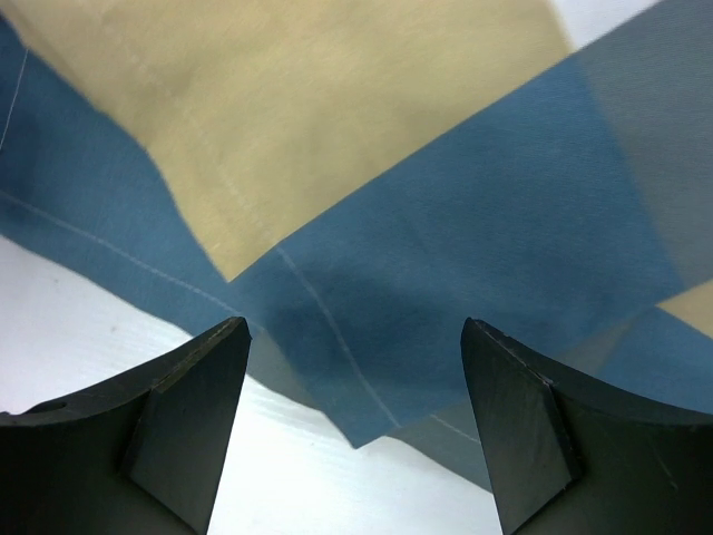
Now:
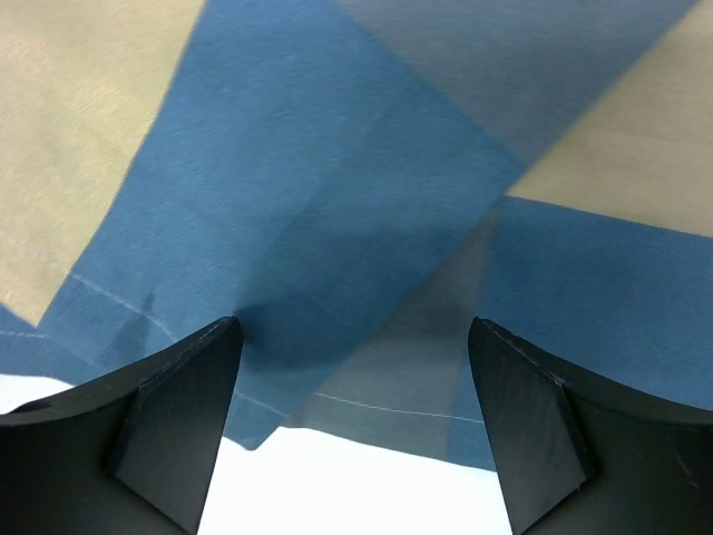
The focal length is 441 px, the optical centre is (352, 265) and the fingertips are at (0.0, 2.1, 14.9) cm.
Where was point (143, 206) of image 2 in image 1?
[367, 212]
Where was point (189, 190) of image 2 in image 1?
[416, 214]
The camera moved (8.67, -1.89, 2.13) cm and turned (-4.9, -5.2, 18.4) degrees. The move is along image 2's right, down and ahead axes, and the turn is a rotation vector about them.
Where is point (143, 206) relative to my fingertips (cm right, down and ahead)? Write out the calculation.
Match in image 1: (367, 212)
Lens distortion: small
With the camera's turn undone = (367, 212) rotated by (4.9, 5.2, -18.4) degrees = (383, 165)
Shift in x = 383 - 143 = 240 px
Pixels from centre = 383 - 352 = 31 px
Depth = (focal length * move right - pixels from centre * move ahead) / shift = (441 * 8.67 - 31 * 2.13) / 240 = (3823.47 - 66.03) / 240 = 3757.44 / 240 = 15.7 cm
Right of the camera = (x - centre x) * depth / focal length = (143 - 352) * 15.7 / 441 = -7.4 cm
Down from the camera = (y - centre y) * depth / focal length = (206 - 265) * 15.7 / 441 = -2.1 cm
From the fingertips = (right, down, depth) - fingertips = (-7.4, -2.1, 15.7) - (0.0, 2.1, 14.9) = (-7.4, -4.2, 0.8) cm
Between the fingers? no
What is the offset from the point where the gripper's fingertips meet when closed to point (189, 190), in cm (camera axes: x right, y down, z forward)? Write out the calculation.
Match in image 1: (416, 214)
Lens distortion: small
With the camera's turn undone = (416, 214) rotated by (4.9, 5.2, -18.4) degrees = (432, 150)
Shift in x = 432 - 189 = 243 px
Pixels from centre = 432 - 352 = 80 px
Depth = (focal length * move right - pixels from centre * move ahead) / shift = (441 * 8.67 - 80 * 2.13) / 243 = (3823.47 - 170.4) / 243 = 3653.07 / 243 = 15.0 cm
Right of the camera = (x - centre x) * depth / focal length = (189 - 352) * 15.0 / 441 = -5.5 cm
Down from the camera = (y - centre y) * depth / focal length = (190 - 265) * 15.0 / 441 = -2.6 cm
From the fingertips = (right, down, depth) - fingertips = (-5.5, -2.6, 15.0) - (0.0, 2.1, 14.9) = (-5.5, -4.7, 0.1) cm
Between the fingers? no
